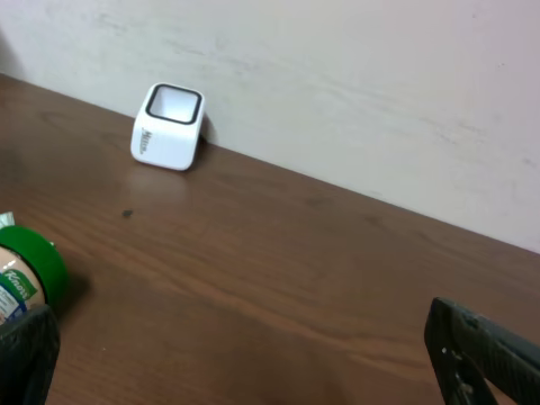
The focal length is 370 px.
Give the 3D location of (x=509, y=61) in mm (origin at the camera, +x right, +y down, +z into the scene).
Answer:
(309, -184, 501)

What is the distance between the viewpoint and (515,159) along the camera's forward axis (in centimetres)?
55.5

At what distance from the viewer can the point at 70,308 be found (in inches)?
10.71

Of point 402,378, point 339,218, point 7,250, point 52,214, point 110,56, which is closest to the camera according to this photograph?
point 7,250

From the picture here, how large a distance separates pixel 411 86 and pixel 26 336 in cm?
55.4

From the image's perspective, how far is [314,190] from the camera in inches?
22.64

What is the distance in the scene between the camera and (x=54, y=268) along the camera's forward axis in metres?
0.24

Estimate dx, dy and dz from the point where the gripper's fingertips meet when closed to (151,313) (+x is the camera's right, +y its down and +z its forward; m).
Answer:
(-0.088, 0.057, 0.197)

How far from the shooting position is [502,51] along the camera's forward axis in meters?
0.50

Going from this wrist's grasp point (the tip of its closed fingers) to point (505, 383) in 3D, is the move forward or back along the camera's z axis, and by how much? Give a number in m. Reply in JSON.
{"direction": "back", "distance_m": 0.022}

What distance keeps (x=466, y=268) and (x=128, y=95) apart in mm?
580

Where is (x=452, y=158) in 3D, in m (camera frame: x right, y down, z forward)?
(0.269, -0.066, 0.567)

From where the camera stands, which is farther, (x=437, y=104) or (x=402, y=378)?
(x=437, y=104)

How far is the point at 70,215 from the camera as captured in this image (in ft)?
1.19

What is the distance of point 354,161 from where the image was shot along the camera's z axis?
593 millimetres

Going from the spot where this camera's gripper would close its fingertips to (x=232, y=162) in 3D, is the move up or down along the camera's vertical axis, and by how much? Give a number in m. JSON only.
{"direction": "up", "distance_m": 0.098}

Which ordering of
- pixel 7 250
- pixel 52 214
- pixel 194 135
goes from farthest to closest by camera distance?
pixel 194 135
pixel 52 214
pixel 7 250

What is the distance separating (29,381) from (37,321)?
0.01 m

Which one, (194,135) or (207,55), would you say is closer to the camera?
(194,135)

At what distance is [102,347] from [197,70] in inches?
17.50

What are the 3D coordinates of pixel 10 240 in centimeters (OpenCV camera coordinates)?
(-17.7, 2.6, 23.3)

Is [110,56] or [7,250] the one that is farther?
[110,56]

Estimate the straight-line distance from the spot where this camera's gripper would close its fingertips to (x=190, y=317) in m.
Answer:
0.22

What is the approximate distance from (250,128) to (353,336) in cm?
37.0

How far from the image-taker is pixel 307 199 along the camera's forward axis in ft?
1.79

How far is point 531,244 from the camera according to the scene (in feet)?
2.00

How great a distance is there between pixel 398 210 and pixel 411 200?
2.7 centimetres
